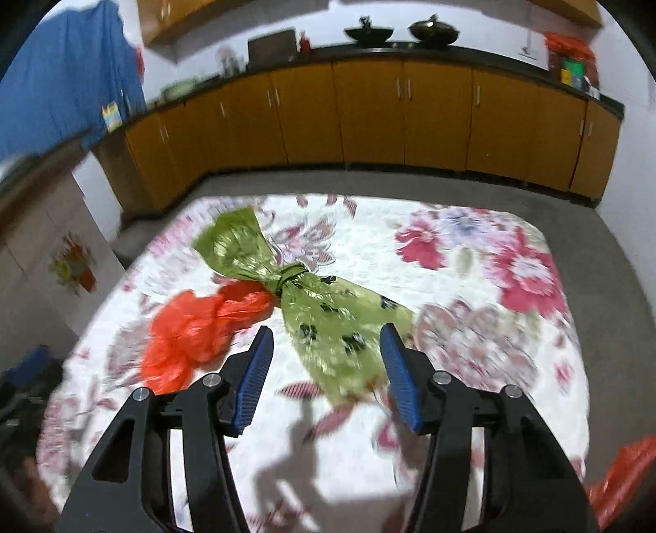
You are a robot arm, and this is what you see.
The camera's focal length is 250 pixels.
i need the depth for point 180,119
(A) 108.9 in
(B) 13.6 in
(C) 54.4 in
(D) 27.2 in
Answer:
(C) 54.4 in
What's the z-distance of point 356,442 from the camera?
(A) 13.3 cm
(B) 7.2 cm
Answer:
(A) 13.3 cm
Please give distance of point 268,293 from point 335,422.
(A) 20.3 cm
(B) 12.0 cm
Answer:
(B) 12.0 cm
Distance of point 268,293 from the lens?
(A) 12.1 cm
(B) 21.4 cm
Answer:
(B) 21.4 cm
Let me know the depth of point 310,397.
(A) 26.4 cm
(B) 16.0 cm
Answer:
(B) 16.0 cm
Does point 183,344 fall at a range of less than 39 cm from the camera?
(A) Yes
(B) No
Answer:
(A) Yes
